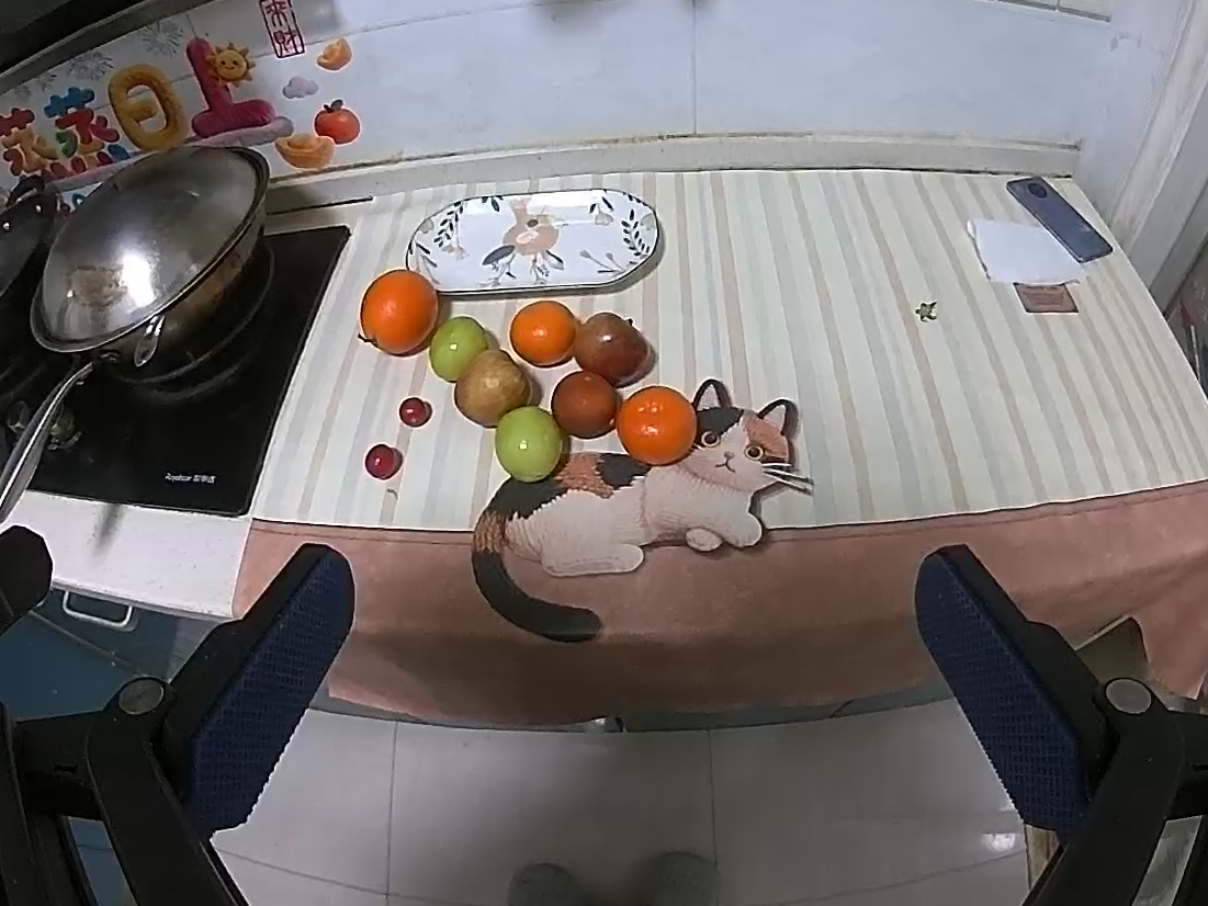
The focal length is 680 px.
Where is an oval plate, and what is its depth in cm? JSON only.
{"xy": [550, 241], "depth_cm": 74.8}
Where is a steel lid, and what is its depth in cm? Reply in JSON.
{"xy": [166, 216], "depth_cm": 56.2}
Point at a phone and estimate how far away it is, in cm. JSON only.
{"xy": [1037, 196], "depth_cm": 77.0}
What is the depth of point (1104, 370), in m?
0.595
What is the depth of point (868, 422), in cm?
58.2
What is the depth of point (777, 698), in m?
0.543
